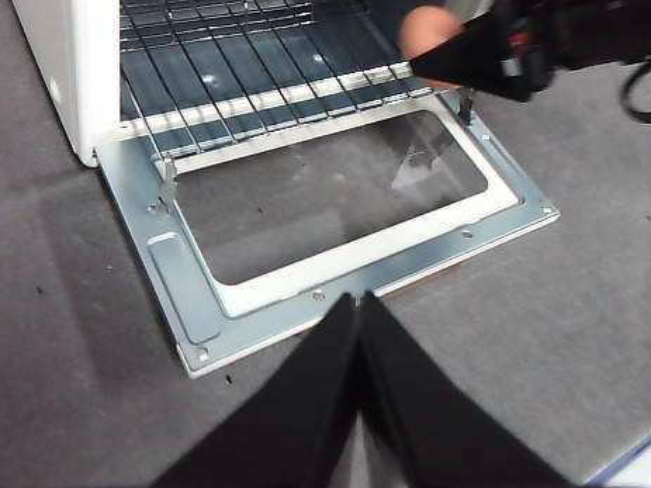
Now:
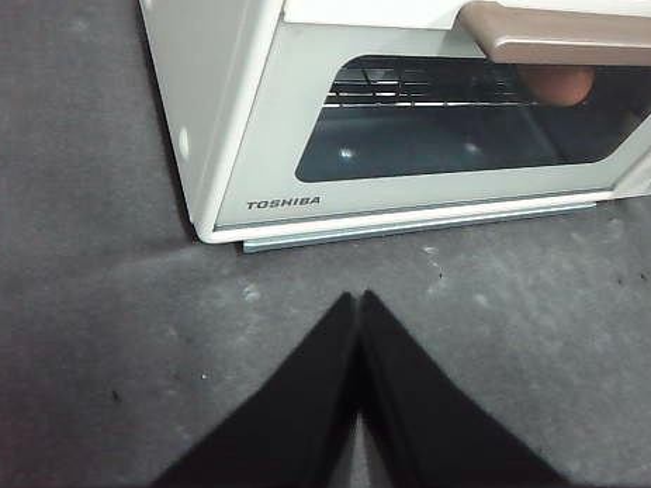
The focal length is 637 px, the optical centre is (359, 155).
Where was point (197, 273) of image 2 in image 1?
[93, 194]
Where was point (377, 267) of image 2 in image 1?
[248, 167]
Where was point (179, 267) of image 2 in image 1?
[77, 192]
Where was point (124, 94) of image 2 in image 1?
[6, 62]
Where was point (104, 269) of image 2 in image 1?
[14, 202]
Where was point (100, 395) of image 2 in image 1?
[27, 292]
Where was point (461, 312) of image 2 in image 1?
[321, 190]
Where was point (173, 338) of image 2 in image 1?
[81, 243]
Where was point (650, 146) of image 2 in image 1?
hidden
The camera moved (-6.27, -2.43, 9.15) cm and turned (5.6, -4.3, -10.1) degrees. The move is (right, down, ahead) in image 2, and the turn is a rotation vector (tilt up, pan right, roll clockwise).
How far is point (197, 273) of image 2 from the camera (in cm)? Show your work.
Same point in image 1: (93, 194)
Lens distortion: small
Corrected for the turn = (93, 194) rotated by (-5.6, 4.3, 10.1) degrees = (138, 212)
Disparity in y = 212 - 273 = -61 px
Pixels from centre = 212 - 155 = 57 px
Depth = (focal length * move down - pixels from centre * move ahead) / disparity = (637 * (-2.43) - 57 * 9.15) / (-61) = (-1547.91 - 521.55) / (-61) = -2069.46 / (-61) = 33.9 cm
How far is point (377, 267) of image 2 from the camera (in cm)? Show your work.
Same point in image 1: (248, 167)
Lens distortion: small
Corrected for the turn = (248, 167) rotated by (-5.6, 4.3, 10.1) degrees = (290, 213)
Disparity in x = 290 - 377 = -87 px
Pixels from centre = 290 - 359 = -69 px
Depth = (focal length * move right - pixels from centre * move ahead) / disparity = (637 * (-6.27) - (-69) * 9.15) / (-87) = (-3993.99 - (-631.35)) / (-87) = -3362.64 / (-87) = 38.7 cm
